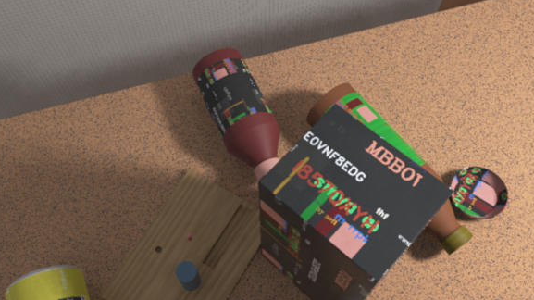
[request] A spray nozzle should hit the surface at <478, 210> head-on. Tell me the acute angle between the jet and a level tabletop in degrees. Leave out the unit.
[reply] 89
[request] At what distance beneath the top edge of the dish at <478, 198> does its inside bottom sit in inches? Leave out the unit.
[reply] 0.5
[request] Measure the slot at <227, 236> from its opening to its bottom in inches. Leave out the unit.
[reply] 0.3
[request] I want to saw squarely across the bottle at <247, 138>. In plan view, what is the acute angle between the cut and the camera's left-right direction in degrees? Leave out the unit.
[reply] 25
